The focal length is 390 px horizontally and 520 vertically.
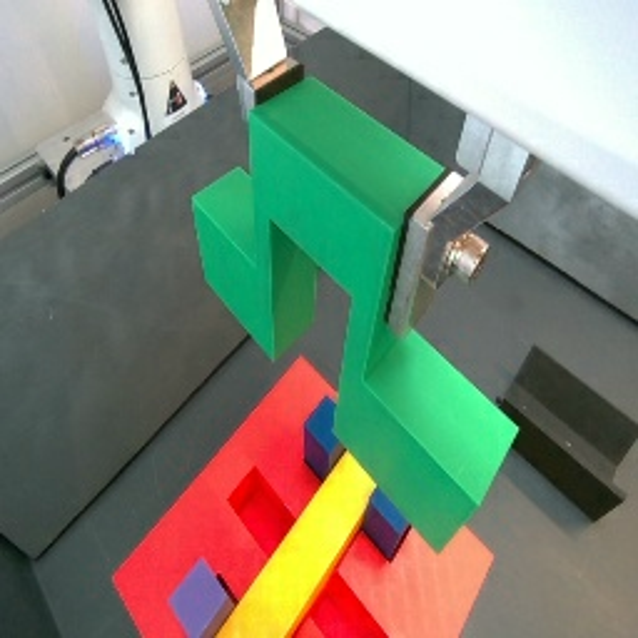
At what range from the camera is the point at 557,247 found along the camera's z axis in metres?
0.548

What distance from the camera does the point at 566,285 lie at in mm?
544

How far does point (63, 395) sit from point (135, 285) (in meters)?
0.108

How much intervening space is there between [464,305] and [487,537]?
0.753 ft

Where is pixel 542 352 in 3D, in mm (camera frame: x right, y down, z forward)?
(266, 27, 448)

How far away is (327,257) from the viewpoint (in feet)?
0.457

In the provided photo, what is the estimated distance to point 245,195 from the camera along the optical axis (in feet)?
0.684

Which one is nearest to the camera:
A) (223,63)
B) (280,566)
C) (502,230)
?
(280,566)

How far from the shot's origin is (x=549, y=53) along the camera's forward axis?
0.060 m

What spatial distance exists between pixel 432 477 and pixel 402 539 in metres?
0.209

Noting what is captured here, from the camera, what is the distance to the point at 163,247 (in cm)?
43.6

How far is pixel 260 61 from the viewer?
141 mm

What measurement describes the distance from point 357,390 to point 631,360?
503 millimetres

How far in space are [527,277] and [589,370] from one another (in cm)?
12.3

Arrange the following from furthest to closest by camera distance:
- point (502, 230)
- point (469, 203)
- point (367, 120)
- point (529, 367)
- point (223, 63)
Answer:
point (223, 63) > point (502, 230) > point (529, 367) > point (367, 120) > point (469, 203)

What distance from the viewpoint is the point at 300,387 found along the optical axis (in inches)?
16.06

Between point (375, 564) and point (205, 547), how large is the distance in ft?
0.477

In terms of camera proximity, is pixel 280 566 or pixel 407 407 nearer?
pixel 407 407

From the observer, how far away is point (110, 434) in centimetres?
41.0

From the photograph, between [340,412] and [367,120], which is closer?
[367,120]

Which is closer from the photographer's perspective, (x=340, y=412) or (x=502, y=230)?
(x=340, y=412)

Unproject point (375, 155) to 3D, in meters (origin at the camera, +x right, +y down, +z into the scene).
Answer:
(0.021, -0.041, 0.129)

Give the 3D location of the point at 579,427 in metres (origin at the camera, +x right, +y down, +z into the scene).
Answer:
(0.299, 0.088, 0.430)
